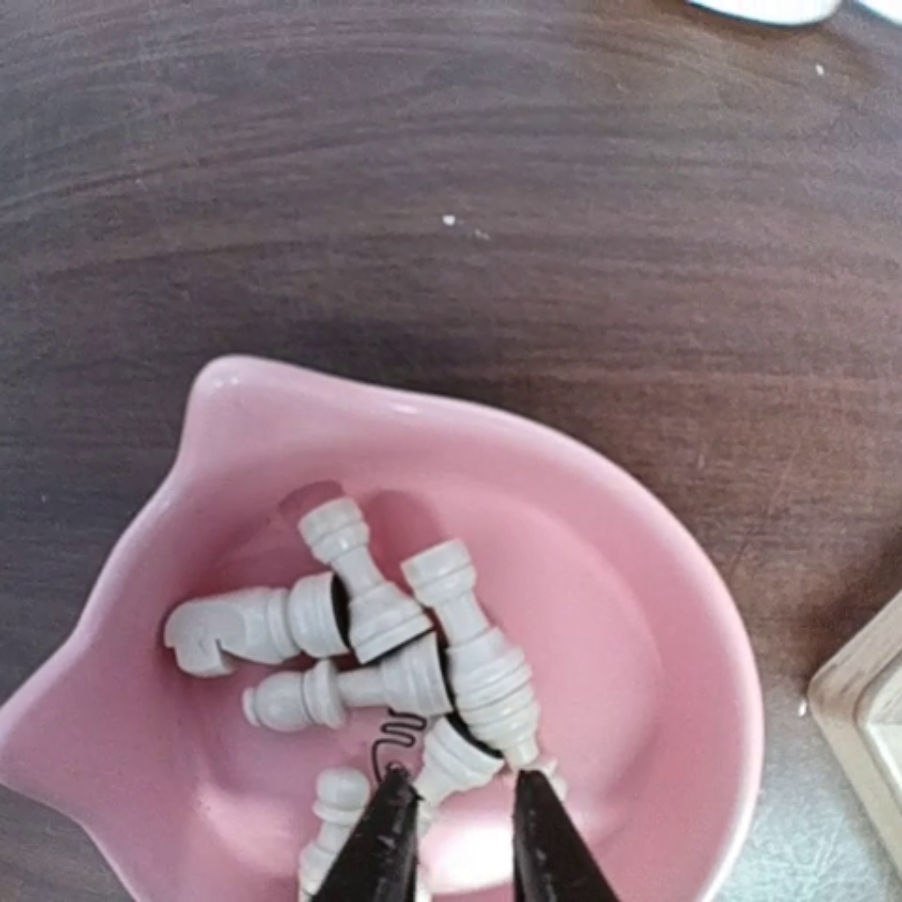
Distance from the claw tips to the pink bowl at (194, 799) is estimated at 2.7 inches.
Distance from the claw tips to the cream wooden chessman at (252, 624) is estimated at 2.1 inches.
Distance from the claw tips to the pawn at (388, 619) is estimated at 1.4 inches.
